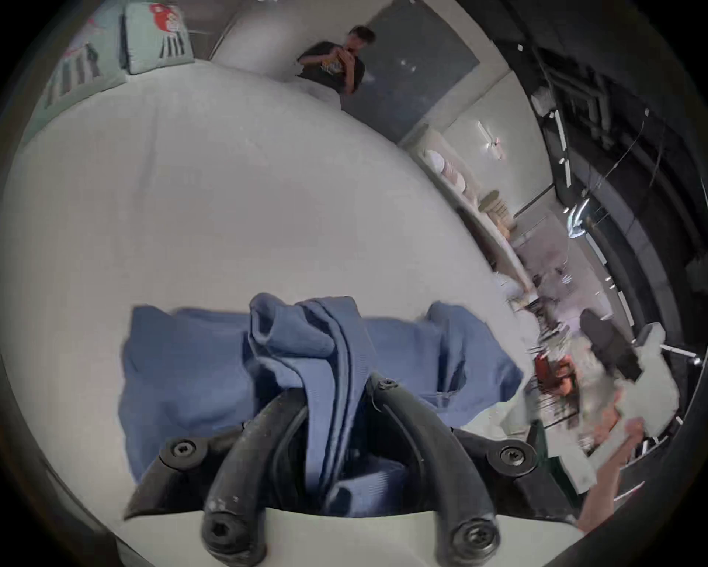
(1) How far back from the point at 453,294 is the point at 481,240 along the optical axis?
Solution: Approximately 126 cm
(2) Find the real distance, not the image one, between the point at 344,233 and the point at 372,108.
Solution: Approximately 292 cm
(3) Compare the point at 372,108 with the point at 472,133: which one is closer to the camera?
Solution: The point at 372,108
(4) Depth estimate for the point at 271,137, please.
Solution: Approximately 29 cm
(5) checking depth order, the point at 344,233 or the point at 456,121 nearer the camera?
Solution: The point at 344,233
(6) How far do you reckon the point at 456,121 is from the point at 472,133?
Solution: Approximately 39 cm
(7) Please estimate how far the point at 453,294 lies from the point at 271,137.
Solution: Approximately 43 cm
